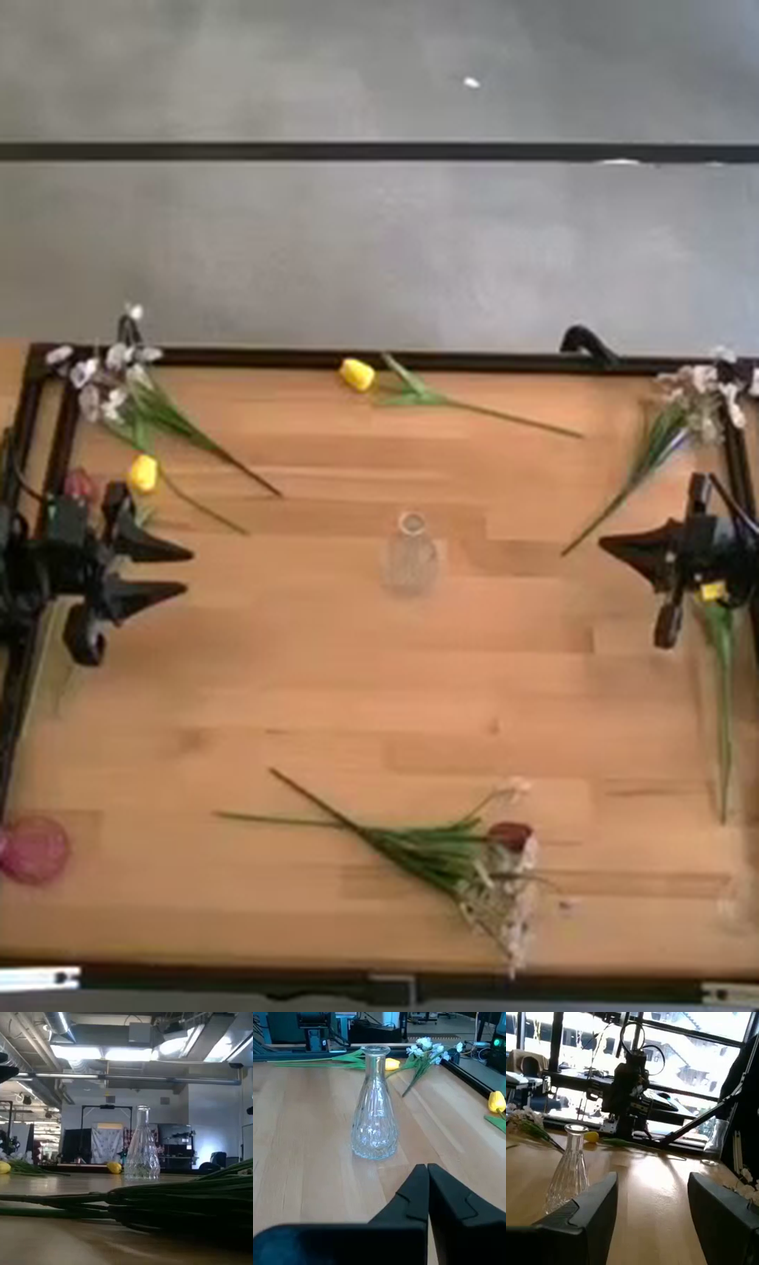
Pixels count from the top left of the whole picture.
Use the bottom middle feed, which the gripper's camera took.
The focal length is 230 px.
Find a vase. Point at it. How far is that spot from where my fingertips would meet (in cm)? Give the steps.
Where the fingertips would meet: at (421, 1176), depth ≈ 10.9 cm
Vase: at (374, 1103), depth ≈ 28.2 cm
Forward = object depth - fingertip depth = 28.2 - 10.9 = 17.3 cm
Right of the fingertips ≈ -4.2 cm
Down from the fingertips ≈ -6.0 cm
Total distance = sqrt(forward^2 + right^2 + down^2) = sqrt(17.3^2 + (-4.2)^2 + (-6.0)^2) = 18.8 cm
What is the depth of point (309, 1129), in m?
0.37
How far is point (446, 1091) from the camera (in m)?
0.53
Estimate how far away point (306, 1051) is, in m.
0.65
